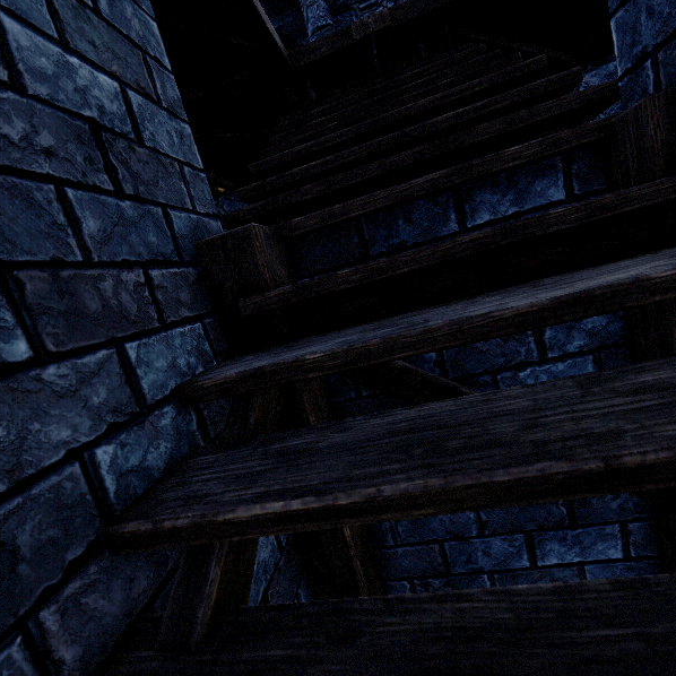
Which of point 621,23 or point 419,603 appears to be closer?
point 419,603

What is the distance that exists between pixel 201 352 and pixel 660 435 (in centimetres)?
114

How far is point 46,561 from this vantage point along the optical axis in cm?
62

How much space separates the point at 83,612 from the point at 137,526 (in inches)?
6.1

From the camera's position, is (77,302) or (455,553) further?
(455,553)

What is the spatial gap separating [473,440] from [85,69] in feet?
4.41

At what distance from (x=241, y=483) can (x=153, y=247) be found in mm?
746

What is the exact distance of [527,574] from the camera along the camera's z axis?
63.4 inches

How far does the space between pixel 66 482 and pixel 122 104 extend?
3.51 ft

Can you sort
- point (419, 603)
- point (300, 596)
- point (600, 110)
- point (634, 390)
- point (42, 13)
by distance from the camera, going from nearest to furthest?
point (419, 603) → point (634, 390) → point (42, 13) → point (300, 596) → point (600, 110)

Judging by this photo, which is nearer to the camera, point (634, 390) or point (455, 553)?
point (634, 390)

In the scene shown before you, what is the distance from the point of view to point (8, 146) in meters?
0.73

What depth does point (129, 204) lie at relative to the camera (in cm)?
103

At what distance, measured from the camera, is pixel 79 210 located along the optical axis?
859 mm

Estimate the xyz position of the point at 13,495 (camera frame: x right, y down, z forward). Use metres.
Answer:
(-0.53, 0.26, 0.60)

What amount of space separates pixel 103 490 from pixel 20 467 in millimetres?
171

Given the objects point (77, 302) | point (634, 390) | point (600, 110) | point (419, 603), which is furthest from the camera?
point (600, 110)

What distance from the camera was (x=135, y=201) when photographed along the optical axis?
105 centimetres

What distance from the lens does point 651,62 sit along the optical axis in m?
1.04

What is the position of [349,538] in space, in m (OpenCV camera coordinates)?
(0.05, 0.80, 1.43)

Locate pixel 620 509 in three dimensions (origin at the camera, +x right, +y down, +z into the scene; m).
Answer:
(1.16, 0.71, 1.47)

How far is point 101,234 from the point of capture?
0.90 m

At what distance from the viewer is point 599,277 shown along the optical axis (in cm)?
88
